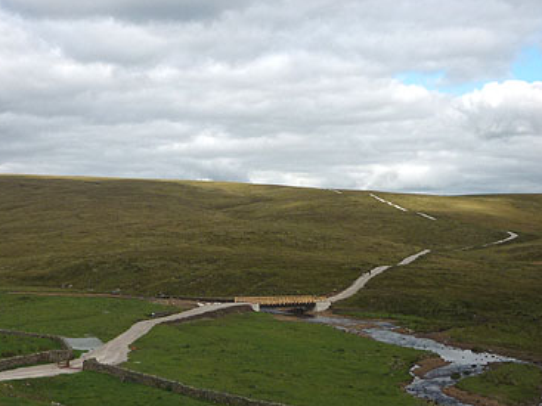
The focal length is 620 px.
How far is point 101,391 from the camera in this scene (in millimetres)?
40775

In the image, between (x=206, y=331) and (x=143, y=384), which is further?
(x=206, y=331)

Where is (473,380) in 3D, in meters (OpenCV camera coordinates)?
(16.62, 14.74, 51.87)

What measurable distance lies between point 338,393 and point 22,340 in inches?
1231

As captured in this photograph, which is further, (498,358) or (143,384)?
(498,358)

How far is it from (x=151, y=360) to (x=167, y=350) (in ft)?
19.4

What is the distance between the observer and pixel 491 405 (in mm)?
44551

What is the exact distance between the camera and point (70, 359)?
51.6 m

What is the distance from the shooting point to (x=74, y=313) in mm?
76603

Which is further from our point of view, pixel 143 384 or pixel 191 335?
pixel 191 335

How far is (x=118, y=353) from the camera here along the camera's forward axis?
176 ft

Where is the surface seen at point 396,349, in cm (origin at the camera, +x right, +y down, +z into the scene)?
(1312, 1552, 6575)

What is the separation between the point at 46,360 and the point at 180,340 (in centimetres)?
1501

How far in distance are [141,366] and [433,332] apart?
4444cm

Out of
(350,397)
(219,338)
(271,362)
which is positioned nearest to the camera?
(350,397)

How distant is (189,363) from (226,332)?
59.1 feet

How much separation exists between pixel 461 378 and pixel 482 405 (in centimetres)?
865

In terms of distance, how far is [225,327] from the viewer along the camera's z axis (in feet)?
240

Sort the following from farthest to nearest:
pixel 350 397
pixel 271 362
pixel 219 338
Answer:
pixel 219 338, pixel 271 362, pixel 350 397

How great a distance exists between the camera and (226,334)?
6824 centimetres

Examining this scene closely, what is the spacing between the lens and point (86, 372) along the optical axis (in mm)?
46155

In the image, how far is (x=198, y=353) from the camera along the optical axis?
2227 inches

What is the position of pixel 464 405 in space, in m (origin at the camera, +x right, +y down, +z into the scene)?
(13.66, 14.43, 44.38)
